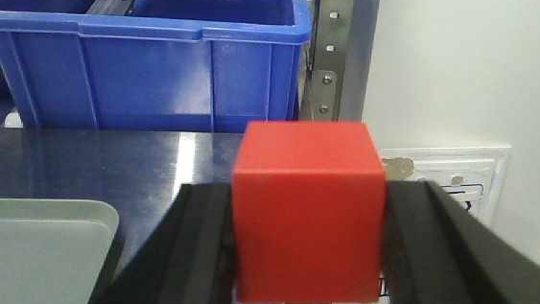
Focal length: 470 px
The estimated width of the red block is 33 millimeters.
